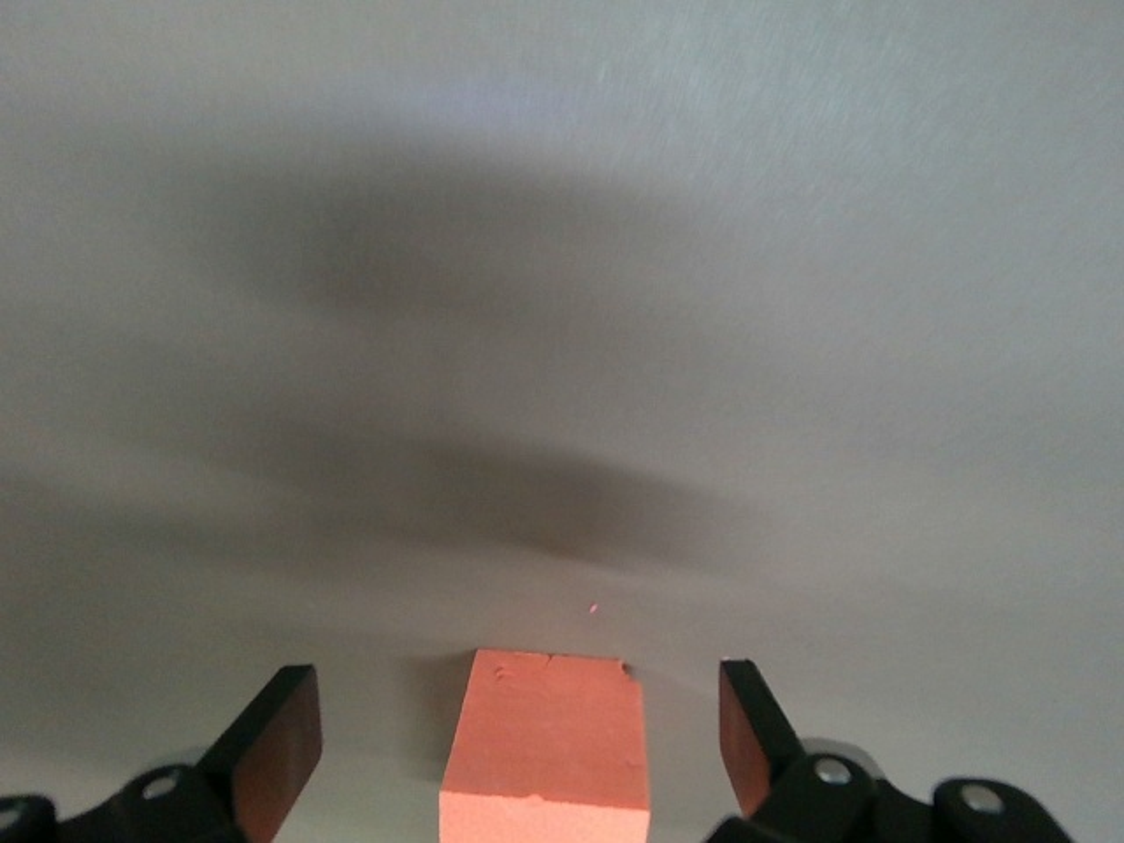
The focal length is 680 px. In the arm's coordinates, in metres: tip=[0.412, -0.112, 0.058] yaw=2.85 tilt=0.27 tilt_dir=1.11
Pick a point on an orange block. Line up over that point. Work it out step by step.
Orange block: pixel (548, 763)
Going straight down, the gripper lands at: (539, 536)
Gap right in the image ~ 0.005 m
Gap up in the image ~ -0.052 m
Image right, in the arm's axes = (cos(yaw), sin(yaw)) = (cos(2.85), sin(2.85)) = (-0.958, 0.287)
Image up, in the arm's axes = (-sin(yaw), cos(yaw)) = (-0.287, -0.958)
Move = gap right * image right + gap up * image up = 0.005 * (-0.958, 0.287) + (-0.052) * (-0.287, -0.958) = (0.010, 0.051) m
New position = tip + move = (0.412, -0.112) + (0.010, 0.051) = (0.422, -0.061) m
Distance to move = sqrt(0.010**2 + 0.051**2) = 0.052 m
Lined up before the move (within 0.02 m)? 0.052 >= 0.02, so no
